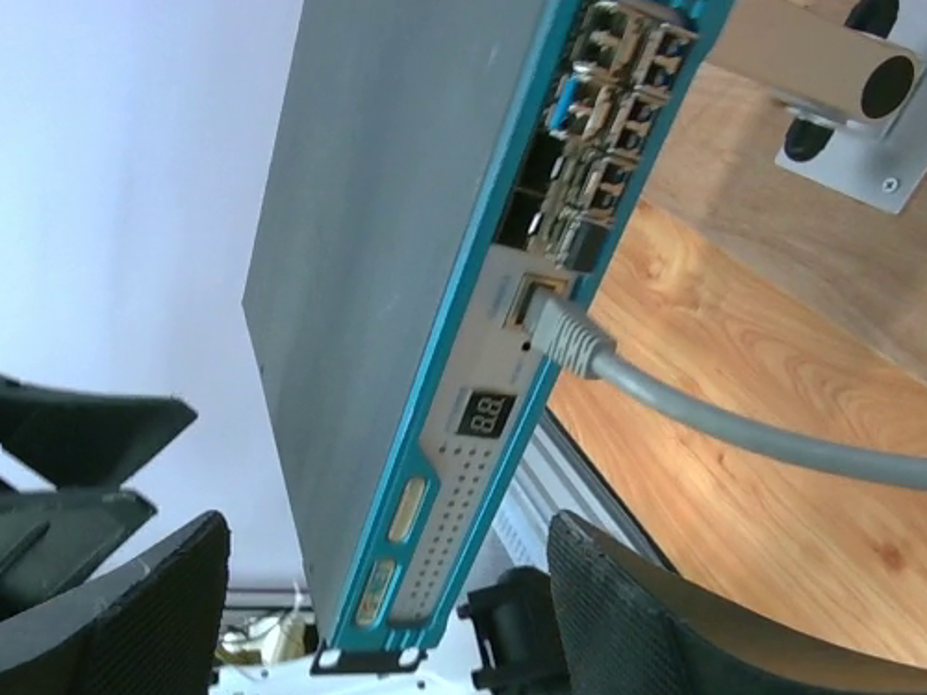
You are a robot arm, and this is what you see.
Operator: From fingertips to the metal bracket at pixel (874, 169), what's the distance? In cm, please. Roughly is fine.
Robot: roughly 40cm
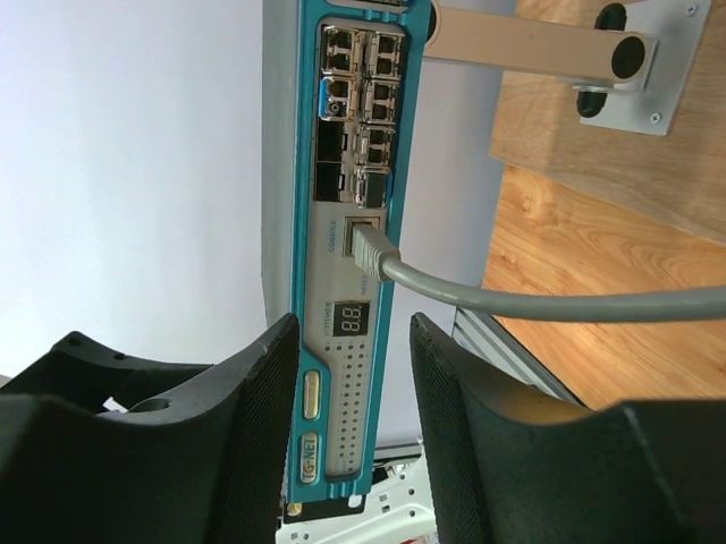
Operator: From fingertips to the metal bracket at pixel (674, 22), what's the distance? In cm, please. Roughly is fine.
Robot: roughly 37cm
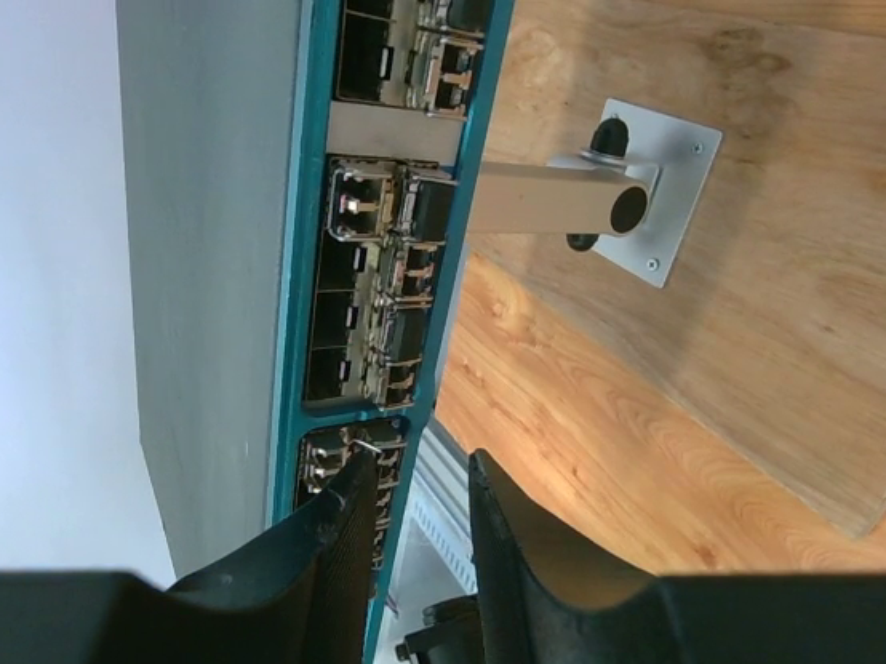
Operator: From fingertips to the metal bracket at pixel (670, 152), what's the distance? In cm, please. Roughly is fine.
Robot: roughly 33cm
